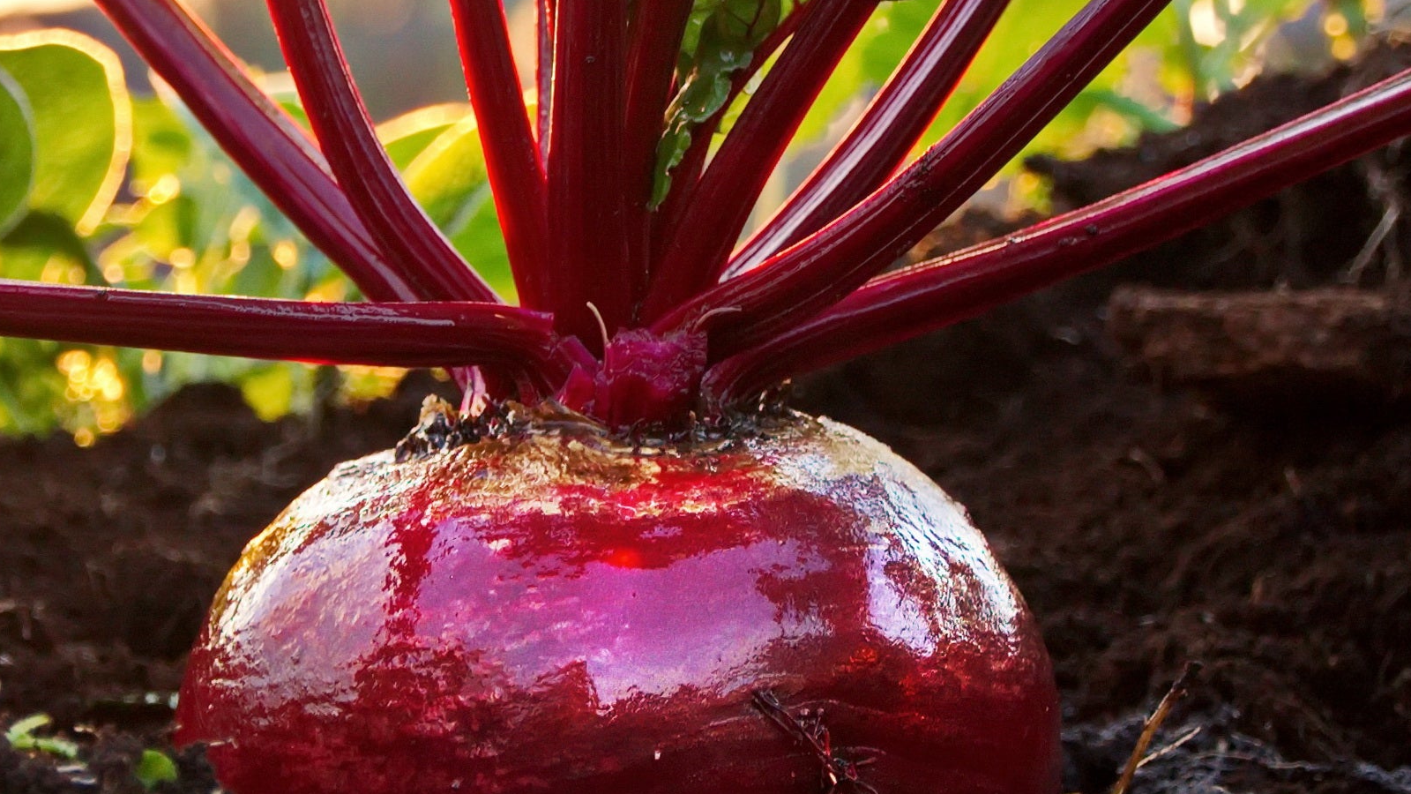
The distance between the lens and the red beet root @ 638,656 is 21.4 centimetres.
